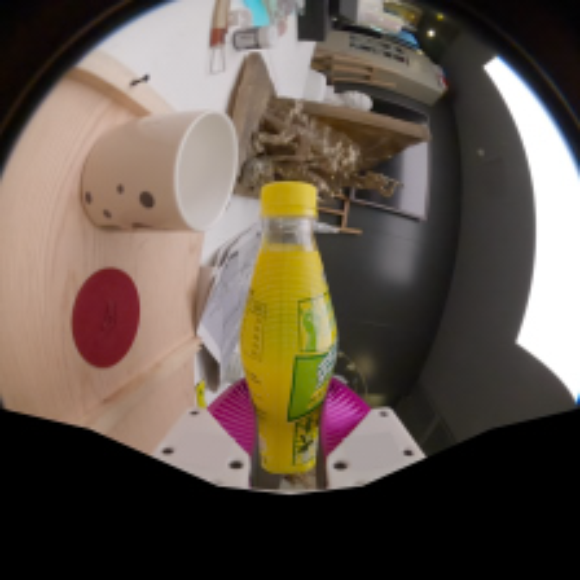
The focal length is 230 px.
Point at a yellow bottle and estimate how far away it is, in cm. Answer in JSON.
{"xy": [288, 340], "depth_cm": 9.9}
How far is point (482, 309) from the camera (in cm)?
163.9
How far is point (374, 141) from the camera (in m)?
0.445
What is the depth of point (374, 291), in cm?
241.0
